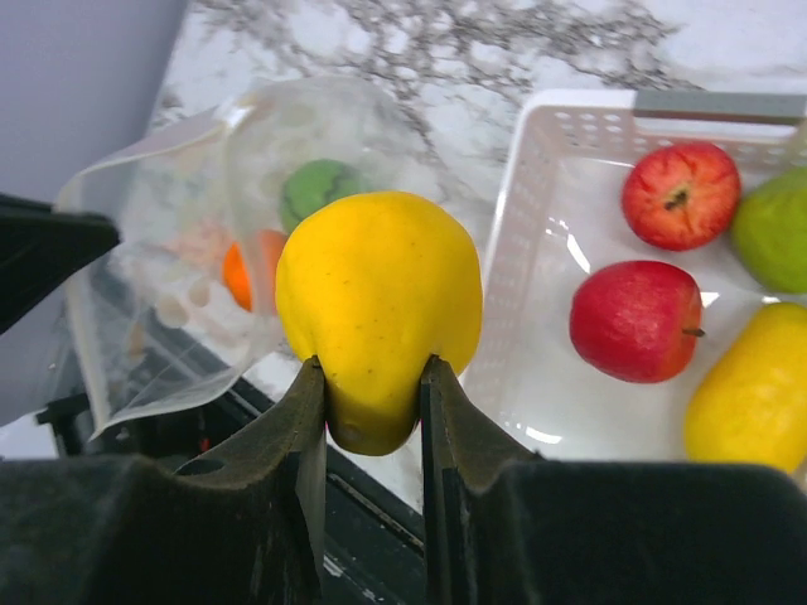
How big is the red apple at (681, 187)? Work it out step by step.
Physical size: about 6.1 cm
Edge pixels: (681, 144), (681, 250)
Apparent size = 250 - 144 = 106 px
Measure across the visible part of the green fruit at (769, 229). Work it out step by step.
Physical size: about 6.0 cm
Edge pixels: (769, 180), (769, 288)
Apparent size = 288 - 180 = 108 px
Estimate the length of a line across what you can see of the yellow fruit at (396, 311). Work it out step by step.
Physical size: about 6.3 cm
Edge pixels: (298, 356), (479, 273)
Apparent size = sqrt((479 - 298)^2 + (356 - 273)^2) = 199 px
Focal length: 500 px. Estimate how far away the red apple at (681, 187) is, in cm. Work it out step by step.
Distance = focal length * physical size / apparent size = 500 * 6.1 / 106 = 28.8 cm
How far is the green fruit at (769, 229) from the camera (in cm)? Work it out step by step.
Distance = focal length * physical size / apparent size = 500 * 6.0 / 108 = 27.8 cm
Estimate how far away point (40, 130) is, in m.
0.553
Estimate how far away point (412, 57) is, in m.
0.432
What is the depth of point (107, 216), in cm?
24.1
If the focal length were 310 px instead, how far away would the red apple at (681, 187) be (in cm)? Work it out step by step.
Distance = focal length * physical size / apparent size = 310 * 6.1 / 106 = 17.8 cm
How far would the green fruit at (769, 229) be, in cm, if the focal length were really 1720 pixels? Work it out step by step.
Distance = focal length * physical size / apparent size = 1720 * 6.0 / 108 = 95.6 cm
